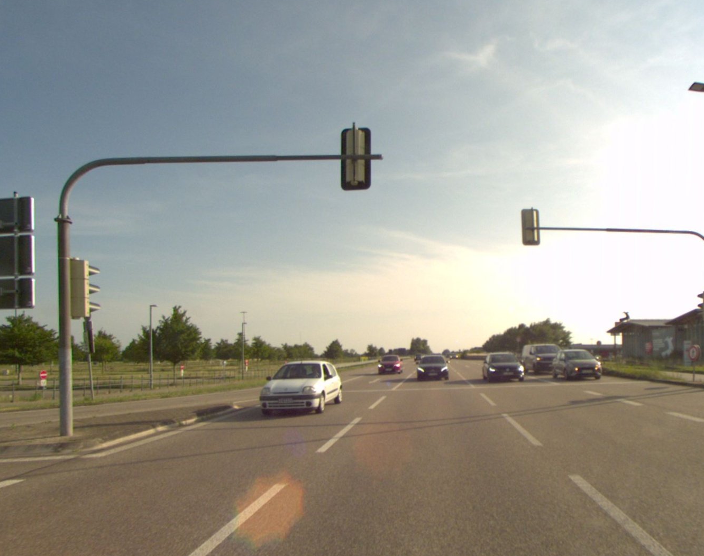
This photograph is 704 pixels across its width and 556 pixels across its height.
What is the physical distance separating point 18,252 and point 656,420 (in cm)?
1358

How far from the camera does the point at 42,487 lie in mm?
6942

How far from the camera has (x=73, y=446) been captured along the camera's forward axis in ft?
31.1

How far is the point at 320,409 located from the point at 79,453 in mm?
5341

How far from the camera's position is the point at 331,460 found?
7.49 m

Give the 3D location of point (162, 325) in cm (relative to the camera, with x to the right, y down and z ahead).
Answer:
(-1913, 543, 5463)

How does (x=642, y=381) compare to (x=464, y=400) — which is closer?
(x=464, y=400)

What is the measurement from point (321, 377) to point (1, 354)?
170ft

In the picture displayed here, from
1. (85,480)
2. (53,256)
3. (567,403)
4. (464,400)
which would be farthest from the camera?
(464,400)

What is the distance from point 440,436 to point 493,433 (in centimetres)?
106

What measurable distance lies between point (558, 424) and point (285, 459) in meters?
5.83

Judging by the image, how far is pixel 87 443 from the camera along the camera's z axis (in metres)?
9.74

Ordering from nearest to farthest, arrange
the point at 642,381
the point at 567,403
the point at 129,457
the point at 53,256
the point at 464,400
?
the point at 129,457
the point at 53,256
the point at 567,403
the point at 464,400
the point at 642,381

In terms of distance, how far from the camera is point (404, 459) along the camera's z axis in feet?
23.8

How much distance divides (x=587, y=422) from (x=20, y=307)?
11898 millimetres

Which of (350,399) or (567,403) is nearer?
(567,403)

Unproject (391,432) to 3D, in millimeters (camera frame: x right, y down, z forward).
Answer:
(883, 3263, 9807)

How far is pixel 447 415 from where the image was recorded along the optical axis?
12.0 metres

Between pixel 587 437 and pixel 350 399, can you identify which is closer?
pixel 587 437

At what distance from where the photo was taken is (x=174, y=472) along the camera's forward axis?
7369 mm

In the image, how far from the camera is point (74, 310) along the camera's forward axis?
10327 mm

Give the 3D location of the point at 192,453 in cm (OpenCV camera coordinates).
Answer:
(-273, 316, 875)

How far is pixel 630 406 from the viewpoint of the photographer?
11538mm
